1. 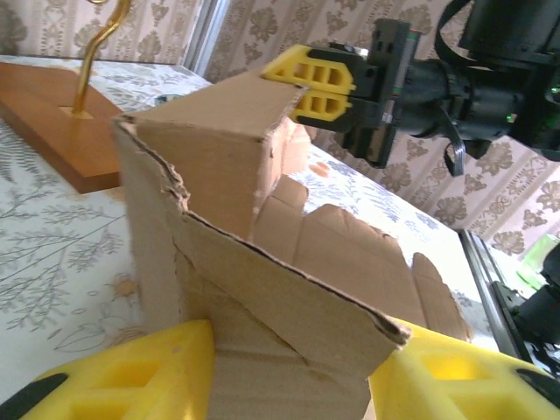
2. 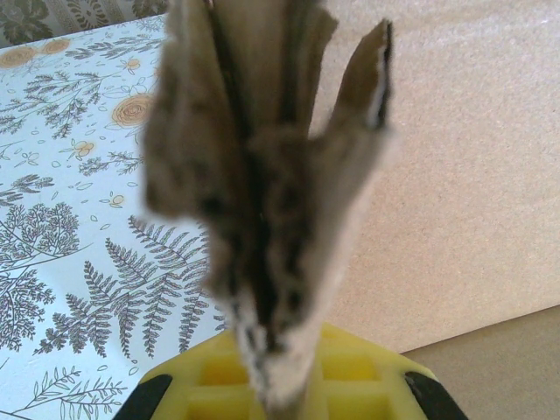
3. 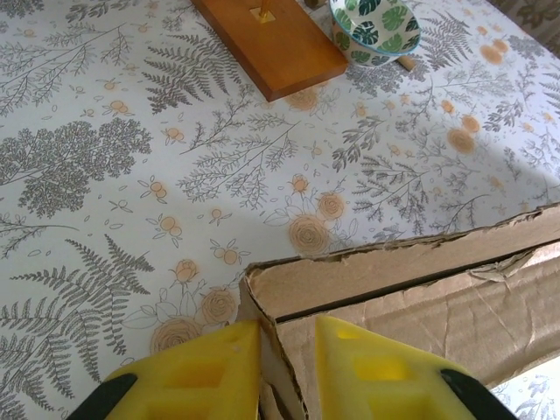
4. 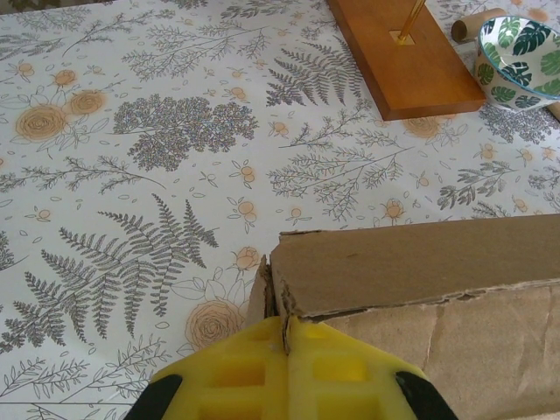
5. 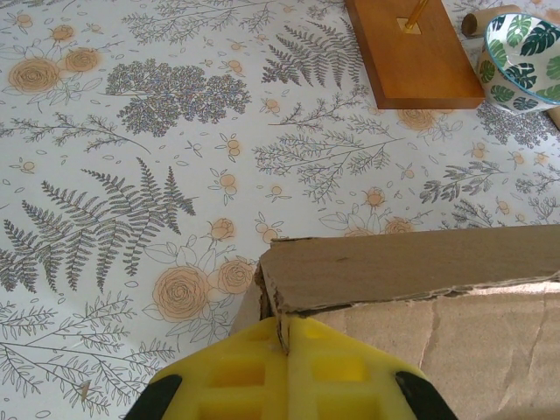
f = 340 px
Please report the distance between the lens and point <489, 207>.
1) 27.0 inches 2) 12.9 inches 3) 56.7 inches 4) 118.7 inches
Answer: 2
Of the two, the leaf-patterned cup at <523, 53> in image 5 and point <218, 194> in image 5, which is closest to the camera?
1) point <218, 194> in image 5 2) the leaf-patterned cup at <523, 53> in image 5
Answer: 1
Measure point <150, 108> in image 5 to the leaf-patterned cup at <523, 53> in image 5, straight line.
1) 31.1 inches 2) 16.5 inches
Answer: 2
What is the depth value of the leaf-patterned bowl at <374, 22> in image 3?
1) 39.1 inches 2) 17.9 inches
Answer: 2
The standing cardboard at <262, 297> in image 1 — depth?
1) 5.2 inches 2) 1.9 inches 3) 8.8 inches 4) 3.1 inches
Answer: 4
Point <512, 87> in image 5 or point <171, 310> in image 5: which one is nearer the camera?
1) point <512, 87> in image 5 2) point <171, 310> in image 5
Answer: 2
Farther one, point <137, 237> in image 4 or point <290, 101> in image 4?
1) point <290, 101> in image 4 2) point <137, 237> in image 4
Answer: 1
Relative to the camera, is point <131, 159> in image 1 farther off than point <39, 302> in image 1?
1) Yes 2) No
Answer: 2
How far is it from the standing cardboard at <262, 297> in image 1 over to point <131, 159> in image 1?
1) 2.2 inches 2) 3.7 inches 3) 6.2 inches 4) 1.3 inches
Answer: 1
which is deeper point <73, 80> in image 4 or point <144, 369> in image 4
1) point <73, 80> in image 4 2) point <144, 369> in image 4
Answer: 1
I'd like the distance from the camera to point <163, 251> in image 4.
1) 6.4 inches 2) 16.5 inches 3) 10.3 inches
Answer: 3
